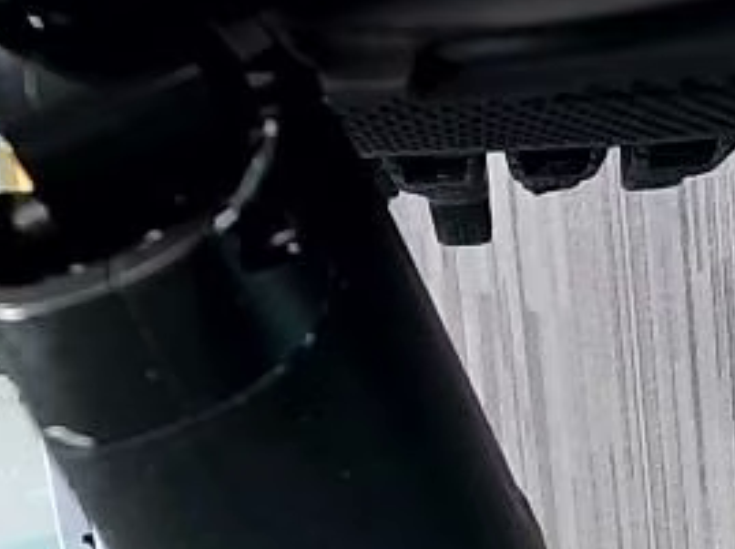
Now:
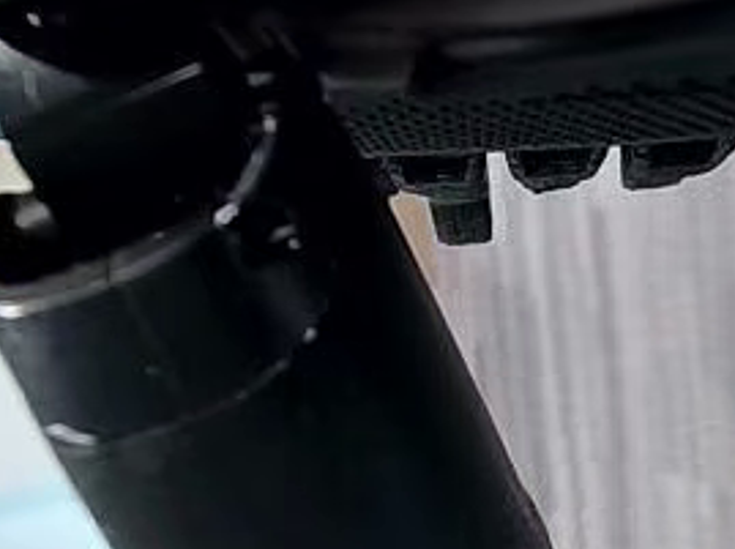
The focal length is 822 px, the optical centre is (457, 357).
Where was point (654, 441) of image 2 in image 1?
[584, 532]
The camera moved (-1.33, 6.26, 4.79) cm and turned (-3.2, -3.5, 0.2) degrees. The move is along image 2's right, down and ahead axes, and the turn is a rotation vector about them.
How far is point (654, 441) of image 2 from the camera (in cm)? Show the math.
Match in image 1: (584, 532)
Lens distortion: small
Corrected for the turn = (584, 532) rotated by (3.2, 3.5, -0.2) degrees = (635, 486)
Disparity in y = 486 − 441 = 45 px
Pixels from centre = 486 − 357 = 129 px
Depth = (focal length × move down − pixels from centre × move ahead) ÷ disparity = (822 × 6.26 − 129 × 4.79) ÷ 45 = (5145.72 − 617.91) ÷ 45 = 4527.81 ÷ 45 = 100.6 cm
